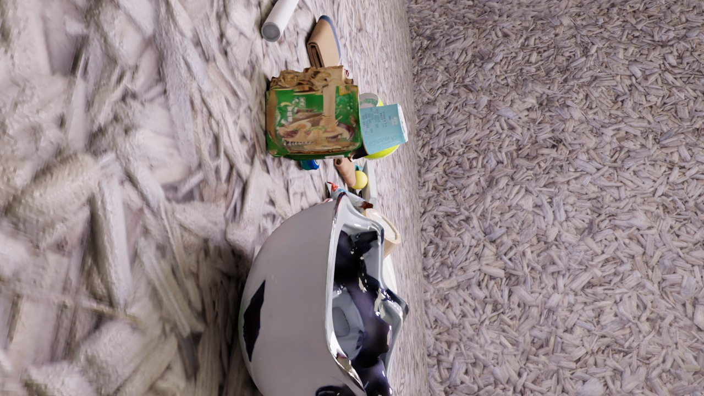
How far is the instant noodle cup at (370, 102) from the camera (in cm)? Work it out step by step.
Opposite edges: (373, 93), (379, 159)
Real size ≈ 14.9 cm
Size in the image = √((379 - 373)² + (159 - 93)²) = 66 px
Focal length ≈ 500 px
Distance from the camera = focal length · real size / size in the image = 500 · 14.9 / 66 = 112.9 cm
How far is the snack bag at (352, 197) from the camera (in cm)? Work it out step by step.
Opposite edges: (325, 183), (373, 206)
Real size ≈ 9.3 cm
Size in the image = √((373 - 325)² + (206 - 183)²) = 53 px
Distance from the camera = focal length · real size / size in the image = 500 · 9.3 / 53 = 87.7 cm
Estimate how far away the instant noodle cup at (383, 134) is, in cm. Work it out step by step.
Opposite edges: (399, 104), (353, 158)
Real size ≈ 14.2 cm
Size in the image = √((399 - 353)² + (158 - 104)²) = 71 px
Distance from the camera = focal length · real size / size in the image = 500 · 14.2 / 71 = 100.0 cm
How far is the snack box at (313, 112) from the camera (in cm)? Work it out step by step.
Opposite edges: (265, 114), (358, 114)
Real size ≈ 12.6 cm
Size in the image = 358 - 265 = 93 px
Distance from the camera = focal length · real size / size in the image = 500 · 12.6 / 93 = 67.7 cm
